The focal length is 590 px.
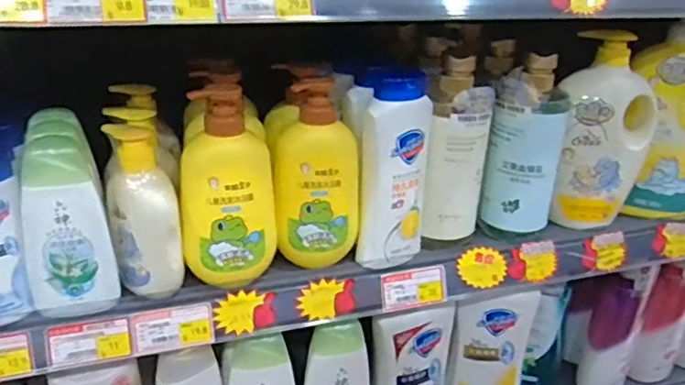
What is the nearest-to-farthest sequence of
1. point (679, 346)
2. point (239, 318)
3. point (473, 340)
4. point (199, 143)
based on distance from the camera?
point (199, 143) < point (239, 318) < point (473, 340) < point (679, 346)

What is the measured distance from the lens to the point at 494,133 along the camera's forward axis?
25.58 inches

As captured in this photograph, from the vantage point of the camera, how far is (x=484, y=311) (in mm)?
753

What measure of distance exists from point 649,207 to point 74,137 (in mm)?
667

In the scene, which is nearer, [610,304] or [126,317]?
[126,317]

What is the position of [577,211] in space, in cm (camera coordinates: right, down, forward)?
(28.4, 2.3, 70.9)

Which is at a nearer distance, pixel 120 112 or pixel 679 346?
pixel 120 112

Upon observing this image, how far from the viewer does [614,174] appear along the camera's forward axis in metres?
0.687

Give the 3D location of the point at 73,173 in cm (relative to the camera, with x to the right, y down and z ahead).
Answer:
(-21.8, -1.5, 47.7)

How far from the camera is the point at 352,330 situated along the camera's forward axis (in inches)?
26.46

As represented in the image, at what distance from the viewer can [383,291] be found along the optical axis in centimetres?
62.4

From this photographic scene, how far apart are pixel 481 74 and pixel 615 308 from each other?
15.22 inches

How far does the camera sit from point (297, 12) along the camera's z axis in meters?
0.455

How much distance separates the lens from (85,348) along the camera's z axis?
53.7 centimetres

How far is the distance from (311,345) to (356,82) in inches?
11.85

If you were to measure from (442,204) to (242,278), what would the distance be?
224 millimetres

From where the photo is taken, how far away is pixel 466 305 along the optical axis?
0.747 meters

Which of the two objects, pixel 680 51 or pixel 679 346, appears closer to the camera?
pixel 680 51

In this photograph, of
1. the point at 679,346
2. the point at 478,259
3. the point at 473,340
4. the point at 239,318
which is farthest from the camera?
the point at 679,346

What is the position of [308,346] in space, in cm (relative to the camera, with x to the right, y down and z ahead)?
(-3.9, 17.7, 67.5)

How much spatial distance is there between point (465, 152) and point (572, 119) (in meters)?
0.155

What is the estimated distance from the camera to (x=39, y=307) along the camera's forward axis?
20.68 inches

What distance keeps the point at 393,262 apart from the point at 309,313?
105 millimetres
